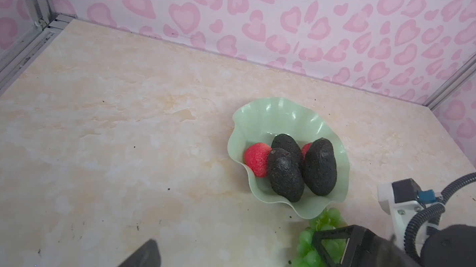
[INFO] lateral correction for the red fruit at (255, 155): left
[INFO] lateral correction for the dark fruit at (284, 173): right
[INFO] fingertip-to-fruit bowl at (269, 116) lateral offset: right: 0.010 meters
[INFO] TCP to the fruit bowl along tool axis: 0.351 meters
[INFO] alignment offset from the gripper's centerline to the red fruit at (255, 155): left: 0.014 meters, down: 0.116 meters
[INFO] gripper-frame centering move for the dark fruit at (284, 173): right: 0.030 meters, down: 0.122 meters
